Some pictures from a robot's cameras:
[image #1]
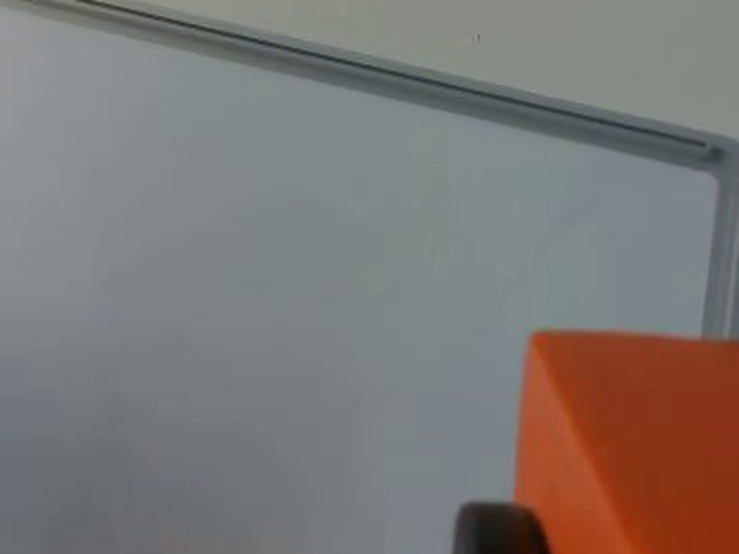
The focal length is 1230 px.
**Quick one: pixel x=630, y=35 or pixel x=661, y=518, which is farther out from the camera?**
pixel x=630, y=35

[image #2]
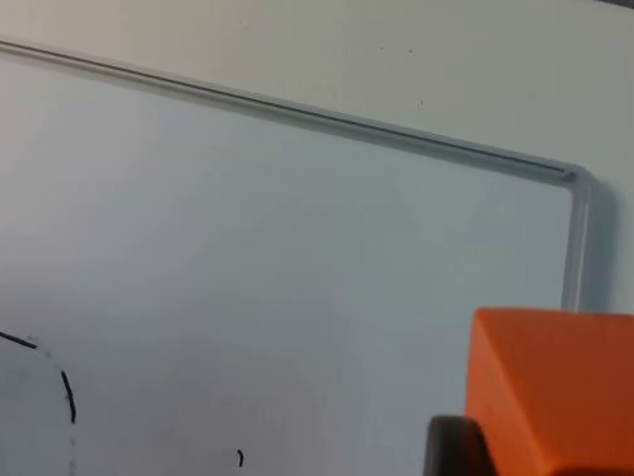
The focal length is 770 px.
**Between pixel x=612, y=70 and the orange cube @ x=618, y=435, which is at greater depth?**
pixel x=612, y=70

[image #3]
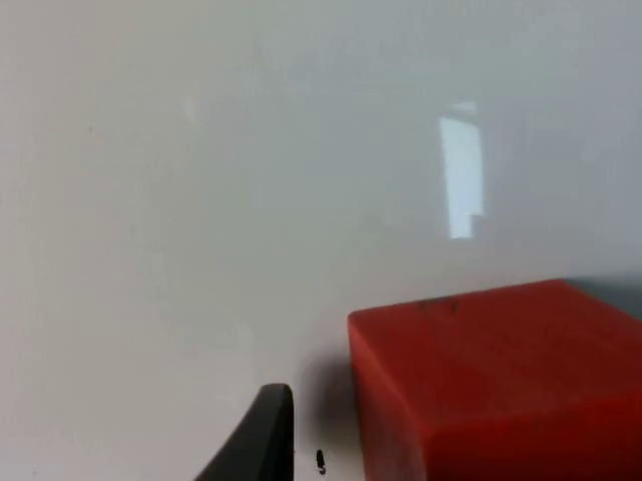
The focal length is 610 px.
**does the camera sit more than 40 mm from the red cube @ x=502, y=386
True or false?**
True

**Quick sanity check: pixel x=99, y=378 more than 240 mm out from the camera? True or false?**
False

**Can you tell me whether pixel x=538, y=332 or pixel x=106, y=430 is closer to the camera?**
pixel x=538, y=332

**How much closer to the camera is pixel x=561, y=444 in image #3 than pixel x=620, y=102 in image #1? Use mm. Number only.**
430

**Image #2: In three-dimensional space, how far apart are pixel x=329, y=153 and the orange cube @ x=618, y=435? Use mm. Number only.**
423

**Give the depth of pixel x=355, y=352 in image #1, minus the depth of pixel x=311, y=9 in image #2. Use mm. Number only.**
-77

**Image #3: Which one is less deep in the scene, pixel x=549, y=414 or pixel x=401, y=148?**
pixel x=549, y=414

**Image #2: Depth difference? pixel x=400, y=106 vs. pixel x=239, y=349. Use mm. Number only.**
70

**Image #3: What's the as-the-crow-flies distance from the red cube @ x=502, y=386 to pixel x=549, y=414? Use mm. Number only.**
9

